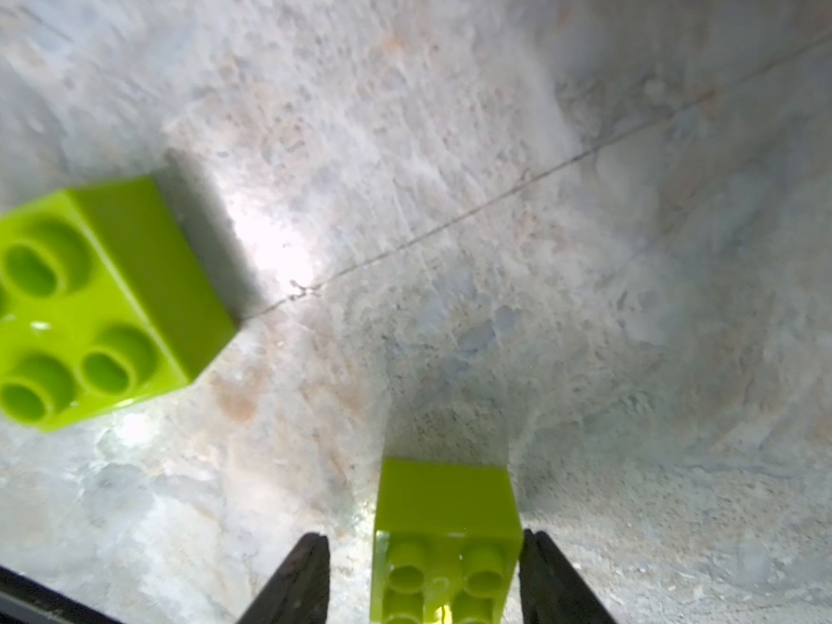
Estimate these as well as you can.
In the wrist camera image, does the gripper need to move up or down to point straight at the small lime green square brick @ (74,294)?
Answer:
Up
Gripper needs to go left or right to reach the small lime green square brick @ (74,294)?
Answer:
Left
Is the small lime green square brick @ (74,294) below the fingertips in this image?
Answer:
No
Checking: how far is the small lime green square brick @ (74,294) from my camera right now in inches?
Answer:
~2.4 inches
